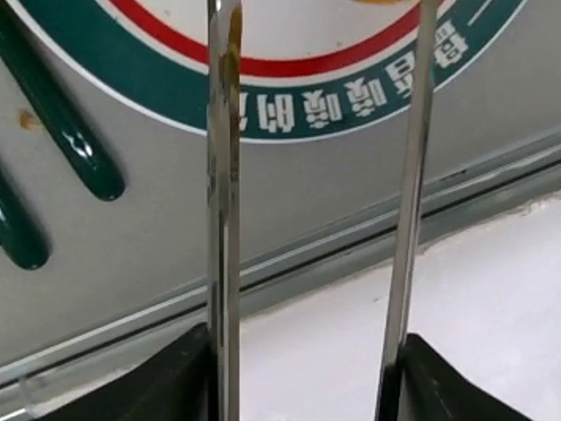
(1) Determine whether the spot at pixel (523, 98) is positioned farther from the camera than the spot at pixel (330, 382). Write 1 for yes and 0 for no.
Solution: 0
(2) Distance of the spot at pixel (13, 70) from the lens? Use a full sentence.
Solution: Measured from the camera, the spot at pixel (13, 70) is 22.1cm away.
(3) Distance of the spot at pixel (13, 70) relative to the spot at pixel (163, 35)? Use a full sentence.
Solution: The distance of the spot at pixel (163, 35) from the spot at pixel (13, 70) is about 5.2cm.
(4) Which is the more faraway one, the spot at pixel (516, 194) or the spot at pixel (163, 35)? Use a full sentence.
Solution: Comparing the spot at pixel (516, 194) with the spot at pixel (163, 35), the object at greater depth is the spot at pixel (516, 194).
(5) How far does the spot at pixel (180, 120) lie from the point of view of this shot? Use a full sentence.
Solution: The distance between the lens and the spot at pixel (180, 120) is 22.7cm.
